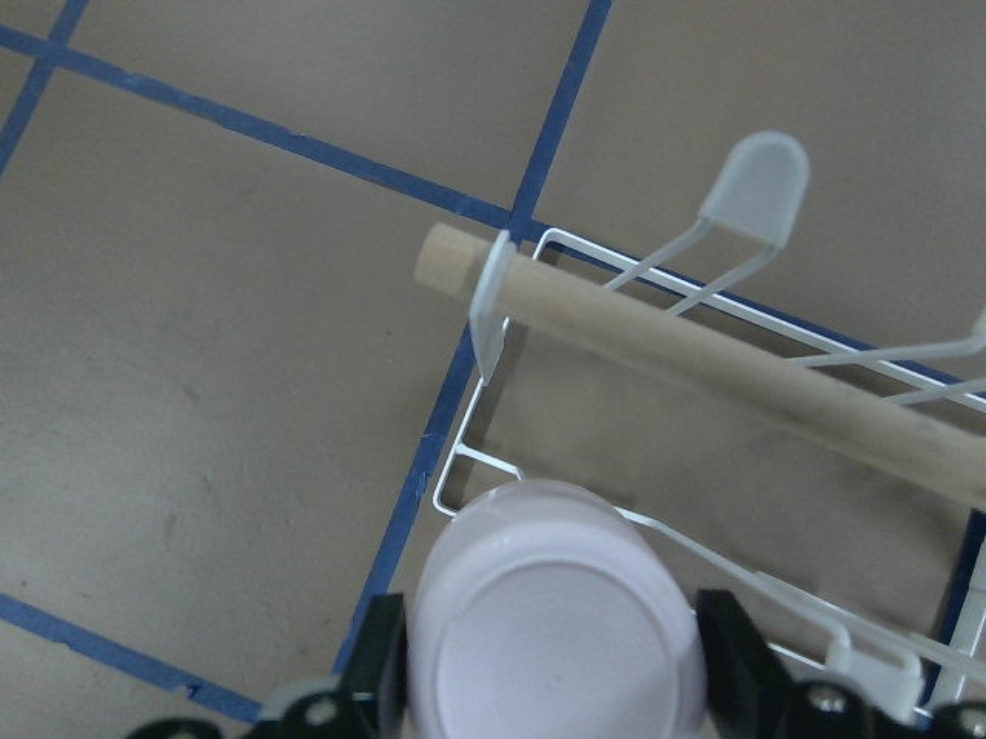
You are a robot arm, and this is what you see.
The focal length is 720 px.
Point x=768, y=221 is 16 centimetres above the work surface.
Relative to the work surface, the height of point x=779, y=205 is 16 centimetres.
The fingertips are 15 centimetres off the work surface.
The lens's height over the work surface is 32 centimetres.
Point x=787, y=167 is 16 centimetres above the work surface.
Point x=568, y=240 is 0 centimetres above the work surface.
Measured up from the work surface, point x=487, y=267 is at 18 centimetres.
